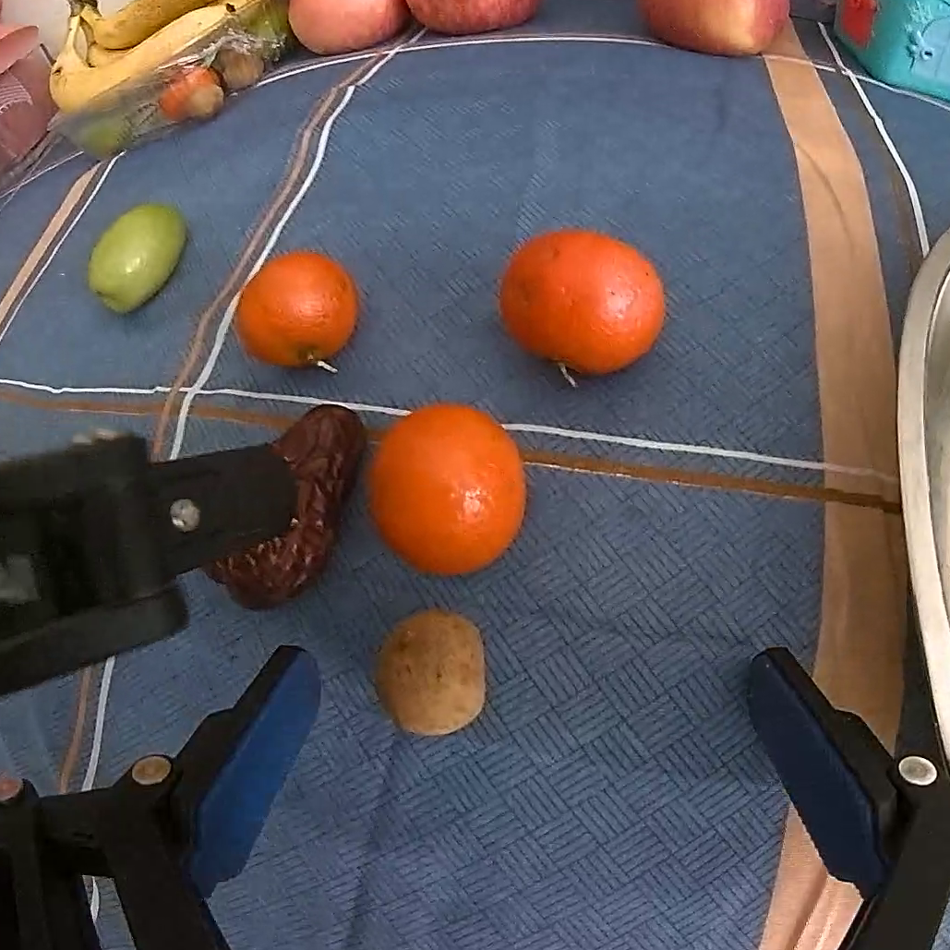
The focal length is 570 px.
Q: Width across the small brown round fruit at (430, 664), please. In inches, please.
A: 0.9 inches
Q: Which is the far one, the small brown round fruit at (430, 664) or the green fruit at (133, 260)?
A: The green fruit
